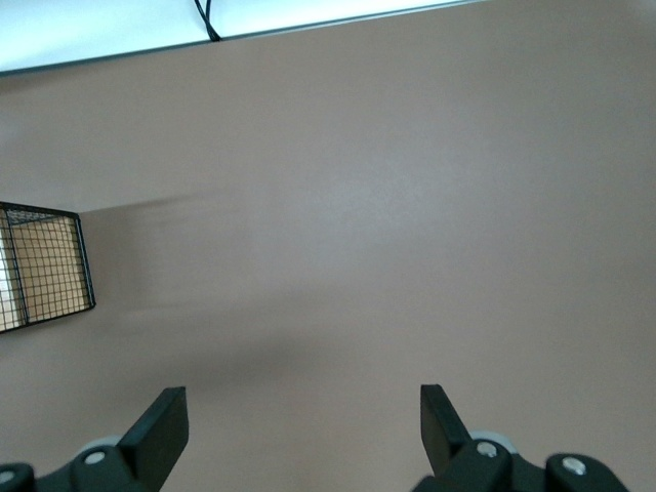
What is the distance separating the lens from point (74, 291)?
1.981 feet

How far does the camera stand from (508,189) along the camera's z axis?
25.38 inches

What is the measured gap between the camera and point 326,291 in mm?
647

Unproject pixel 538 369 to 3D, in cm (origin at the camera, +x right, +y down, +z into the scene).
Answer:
(34.5, 20.2, 65.3)

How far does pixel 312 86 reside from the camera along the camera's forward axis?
638 millimetres

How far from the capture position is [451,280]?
0.65 m

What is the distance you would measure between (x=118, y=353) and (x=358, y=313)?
398mm

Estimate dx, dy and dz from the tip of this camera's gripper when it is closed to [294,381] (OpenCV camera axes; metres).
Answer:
(-0.048, 0.161, 0.486)

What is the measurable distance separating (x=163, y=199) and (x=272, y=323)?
0.27 m

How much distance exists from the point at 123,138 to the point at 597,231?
2.586ft

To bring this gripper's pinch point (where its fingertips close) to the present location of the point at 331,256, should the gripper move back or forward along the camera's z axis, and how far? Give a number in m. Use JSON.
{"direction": "forward", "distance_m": 0.482}

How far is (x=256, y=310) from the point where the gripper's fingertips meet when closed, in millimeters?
496

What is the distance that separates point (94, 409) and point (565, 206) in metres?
0.84

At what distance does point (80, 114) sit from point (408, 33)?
54.7 cm

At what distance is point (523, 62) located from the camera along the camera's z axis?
0.64 m

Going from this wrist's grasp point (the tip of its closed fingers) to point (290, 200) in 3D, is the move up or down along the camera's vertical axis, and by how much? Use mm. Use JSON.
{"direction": "up", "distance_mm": 136}

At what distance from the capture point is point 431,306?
0.65 meters

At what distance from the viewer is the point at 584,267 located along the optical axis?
0.65m

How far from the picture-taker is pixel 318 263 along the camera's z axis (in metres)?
0.65

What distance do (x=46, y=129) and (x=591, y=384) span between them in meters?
0.99

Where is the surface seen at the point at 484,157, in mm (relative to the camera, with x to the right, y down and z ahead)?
(250, -147, 643)

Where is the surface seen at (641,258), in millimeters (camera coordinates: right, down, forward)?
(513, 18, 649)
